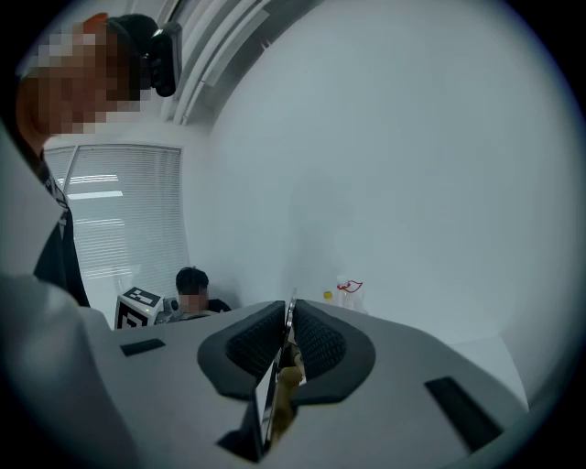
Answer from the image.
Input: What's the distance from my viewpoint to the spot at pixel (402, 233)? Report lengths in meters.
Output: Approximately 0.298 meters.
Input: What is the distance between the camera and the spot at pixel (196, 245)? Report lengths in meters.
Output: Approximately 1.071 meters.
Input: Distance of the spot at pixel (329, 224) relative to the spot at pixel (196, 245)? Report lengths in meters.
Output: Approximately 1.149 meters.
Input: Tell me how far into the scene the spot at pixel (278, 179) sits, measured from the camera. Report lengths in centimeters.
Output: Approximately 56.3 centimeters.
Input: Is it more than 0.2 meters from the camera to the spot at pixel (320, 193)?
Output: Yes.
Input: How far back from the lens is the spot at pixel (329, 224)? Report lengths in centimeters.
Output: Approximately 43.6 centimeters.
